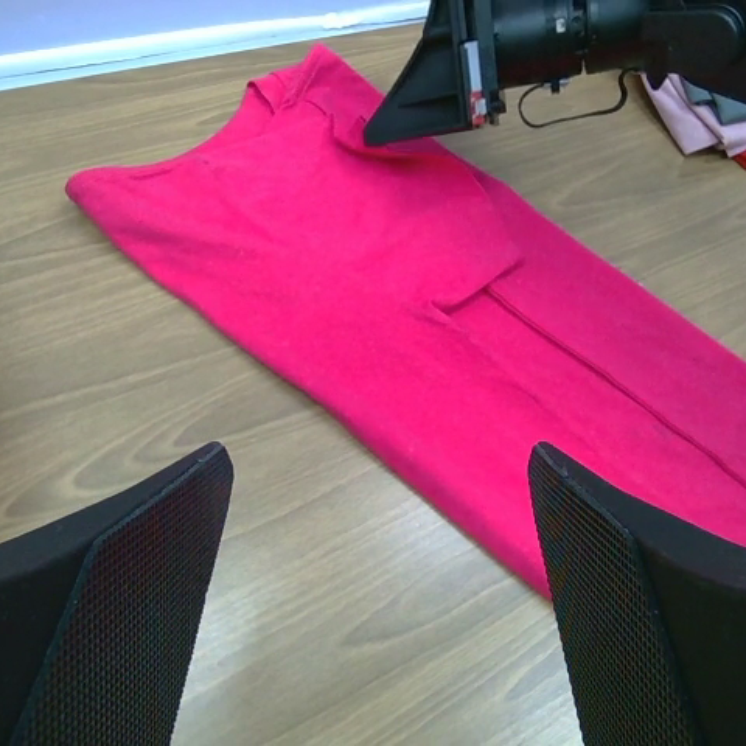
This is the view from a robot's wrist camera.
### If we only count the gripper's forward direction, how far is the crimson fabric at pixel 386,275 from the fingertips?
25.0 cm

